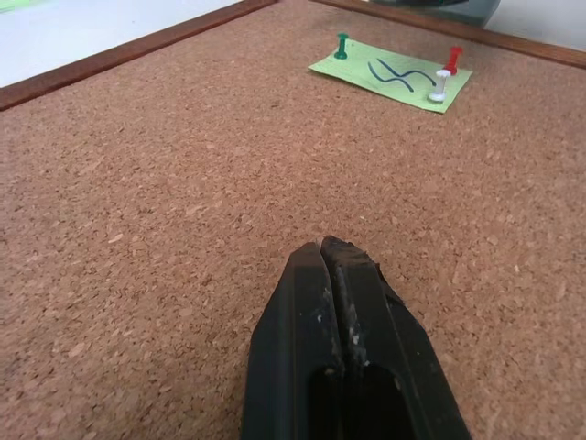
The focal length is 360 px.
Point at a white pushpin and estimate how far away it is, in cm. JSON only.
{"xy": [440, 84], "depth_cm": 16.6}
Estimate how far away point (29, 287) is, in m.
0.100
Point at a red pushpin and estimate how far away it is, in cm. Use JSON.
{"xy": [454, 60], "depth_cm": 18.7}
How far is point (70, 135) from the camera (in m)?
0.149
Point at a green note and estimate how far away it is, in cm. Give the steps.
Location: (391, 74)
Edge pixels: (327, 56), (458, 93)
Size in pixels = √((458 - 327)² + (93 - 56)²) = 136 px
Real size ≈ 7.3 cm
Depth = focal length · real size / size in pixels = 360 · 7.3 / 136 = 19.3 cm
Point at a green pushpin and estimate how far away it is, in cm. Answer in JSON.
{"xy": [341, 44], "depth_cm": 19.9}
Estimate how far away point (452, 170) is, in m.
0.135
